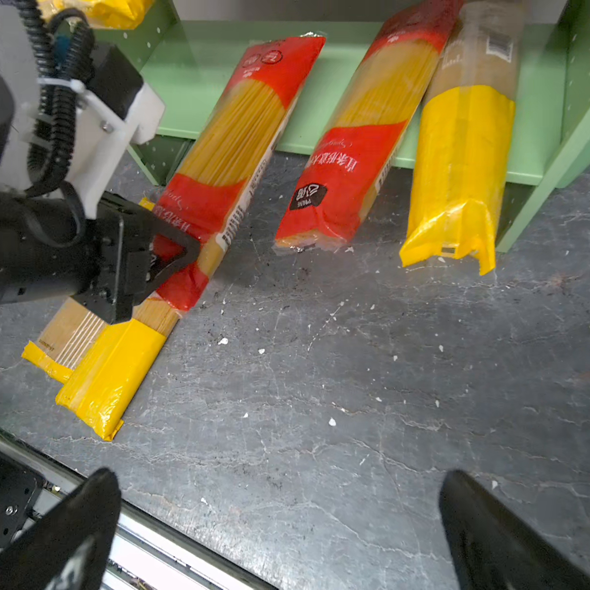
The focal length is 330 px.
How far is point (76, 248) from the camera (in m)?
0.19
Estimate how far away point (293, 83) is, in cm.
31.7
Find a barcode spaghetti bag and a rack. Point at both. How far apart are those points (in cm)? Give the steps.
Barcode spaghetti bag: at (346, 168), depth ~ 27.6 cm
Rack: at (585, 58), depth ~ 28.1 cm
Difference across the image ~ 22.3 cm
Depth difference = 28.1 - 27.6 = 0.5 cm
Total distance = sqrt(difference across the image**2 + depth difference**2) = sqrt(22.3**2 + 0.5**2) = 22.3 cm
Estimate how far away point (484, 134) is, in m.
0.26
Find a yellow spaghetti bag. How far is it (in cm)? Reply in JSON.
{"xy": [467, 121], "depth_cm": 27.2}
